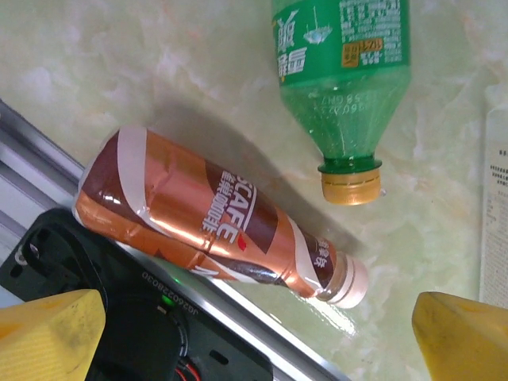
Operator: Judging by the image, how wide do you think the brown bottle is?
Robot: 2.1 inches.
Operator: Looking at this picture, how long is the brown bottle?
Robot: 6.5 inches.
